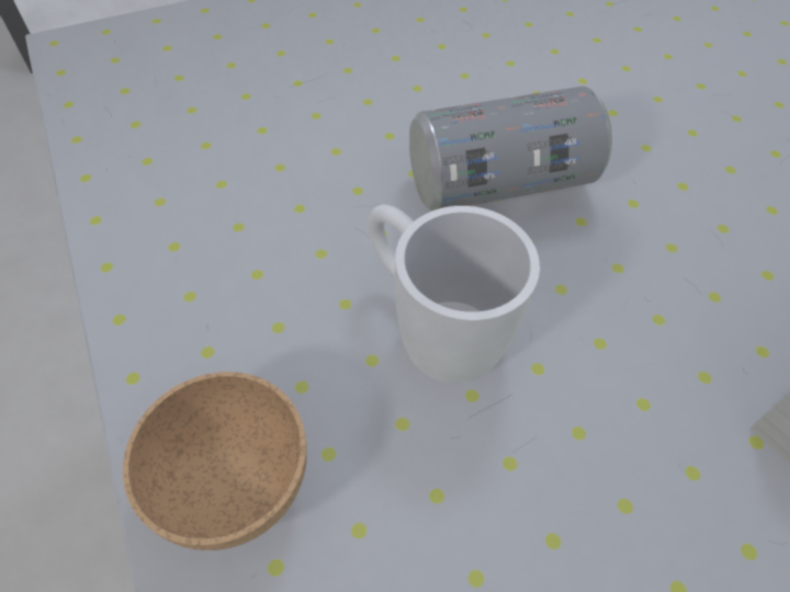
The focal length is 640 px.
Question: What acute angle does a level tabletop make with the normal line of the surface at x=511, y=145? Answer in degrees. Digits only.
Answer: 48

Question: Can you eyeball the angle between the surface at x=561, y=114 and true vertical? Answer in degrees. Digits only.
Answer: 74

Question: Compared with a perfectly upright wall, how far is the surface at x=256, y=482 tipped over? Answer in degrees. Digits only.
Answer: 90

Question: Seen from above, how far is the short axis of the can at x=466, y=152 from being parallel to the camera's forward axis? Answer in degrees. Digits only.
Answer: 15

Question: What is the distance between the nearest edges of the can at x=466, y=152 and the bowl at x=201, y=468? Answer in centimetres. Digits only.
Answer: 16

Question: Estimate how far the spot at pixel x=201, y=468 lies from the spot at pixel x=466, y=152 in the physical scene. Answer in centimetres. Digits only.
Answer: 24

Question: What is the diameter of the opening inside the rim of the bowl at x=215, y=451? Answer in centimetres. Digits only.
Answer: 8

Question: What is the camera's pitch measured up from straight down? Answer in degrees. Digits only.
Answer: 35

